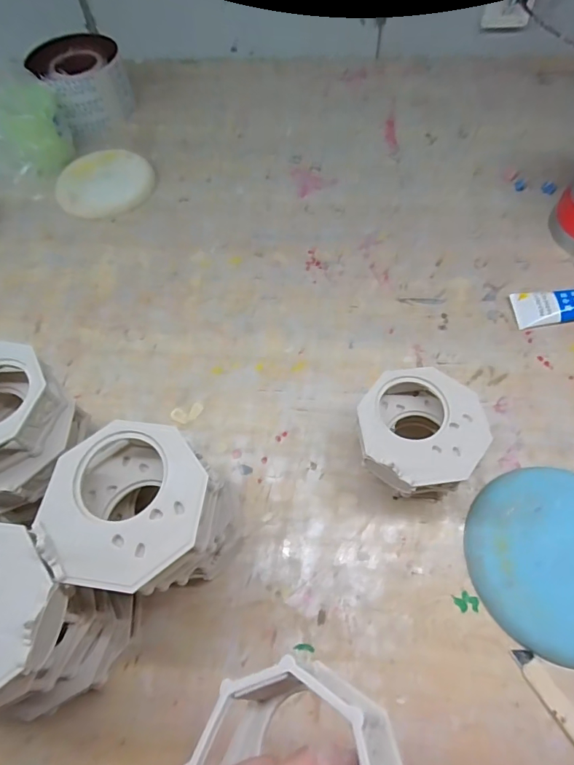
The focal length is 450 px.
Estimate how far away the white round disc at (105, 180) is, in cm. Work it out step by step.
Edge pixels: (56, 200), (153, 168)
Physical size ≈ 17.1 cm
Apparent size = √((153 - 56)² + (200 - 168)²) = 102 px
Distance from the camera = focal length · physical size / apparent size = 450 · 17.1 / 102 = 75.4 cm
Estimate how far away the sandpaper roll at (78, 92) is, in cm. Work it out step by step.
Edge pixels: (44, 42), (106, 140)
Physical size ≈ 21.1 cm
Apparent size = √((106 - 44)² + (140 - 42)²) = 116 px
Distance from the camera = focal length · physical size / apparent size = 450 · 21.1 / 116 = 81.9 cm
